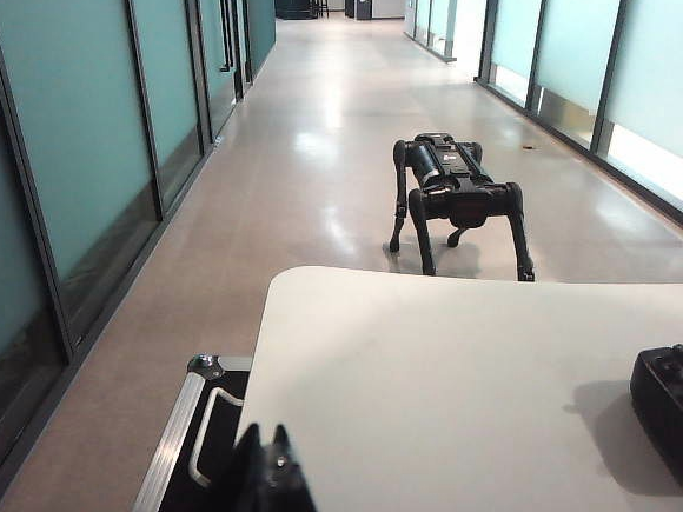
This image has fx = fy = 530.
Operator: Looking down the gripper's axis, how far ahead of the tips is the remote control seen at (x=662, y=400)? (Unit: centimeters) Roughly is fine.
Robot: 22 centimeters from the fingertips.
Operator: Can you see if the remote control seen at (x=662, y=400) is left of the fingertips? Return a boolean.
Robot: False
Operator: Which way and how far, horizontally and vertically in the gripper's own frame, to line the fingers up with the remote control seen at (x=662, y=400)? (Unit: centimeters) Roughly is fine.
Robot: Shift 26 centimeters to the right and 22 centimeters down.
